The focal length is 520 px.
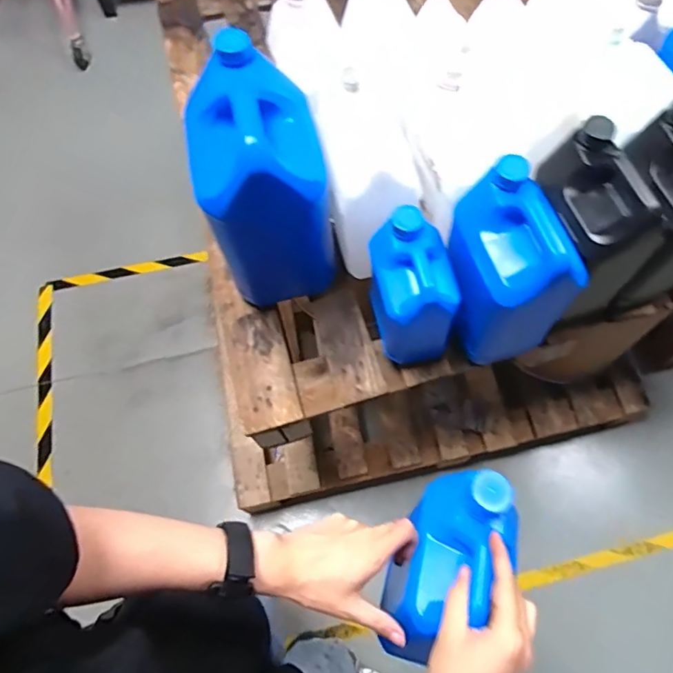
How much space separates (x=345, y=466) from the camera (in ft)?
4.357

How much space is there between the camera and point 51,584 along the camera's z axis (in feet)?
1.083

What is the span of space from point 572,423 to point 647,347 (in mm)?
372

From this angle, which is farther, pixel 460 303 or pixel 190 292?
pixel 190 292

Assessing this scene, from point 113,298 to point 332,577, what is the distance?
1443mm

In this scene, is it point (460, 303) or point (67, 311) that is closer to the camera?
point (460, 303)

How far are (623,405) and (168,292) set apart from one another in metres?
1.375

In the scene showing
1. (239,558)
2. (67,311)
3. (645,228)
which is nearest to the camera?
(239,558)

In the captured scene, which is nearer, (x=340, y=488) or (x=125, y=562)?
(x=125, y=562)

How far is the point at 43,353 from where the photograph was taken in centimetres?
167.3

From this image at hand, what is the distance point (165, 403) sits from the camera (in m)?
1.655

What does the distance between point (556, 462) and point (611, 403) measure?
10.63 inches

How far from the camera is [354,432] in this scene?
4.423 ft

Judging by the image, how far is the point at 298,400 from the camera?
0.850 m

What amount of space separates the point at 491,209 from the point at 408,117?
0.224 metres

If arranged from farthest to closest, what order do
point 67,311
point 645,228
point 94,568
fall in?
point 67,311, point 645,228, point 94,568

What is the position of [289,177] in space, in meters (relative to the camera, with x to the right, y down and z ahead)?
(-0.053, -0.192, 0.636)

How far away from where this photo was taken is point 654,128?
695 millimetres

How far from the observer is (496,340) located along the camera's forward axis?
755 mm

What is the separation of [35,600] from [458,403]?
3.744ft

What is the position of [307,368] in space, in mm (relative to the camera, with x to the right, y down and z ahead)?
(-44, 53, 882)

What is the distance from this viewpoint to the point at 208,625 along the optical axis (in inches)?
22.32

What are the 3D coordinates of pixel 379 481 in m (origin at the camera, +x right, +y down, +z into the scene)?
(0.115, 0.367, 1.330)
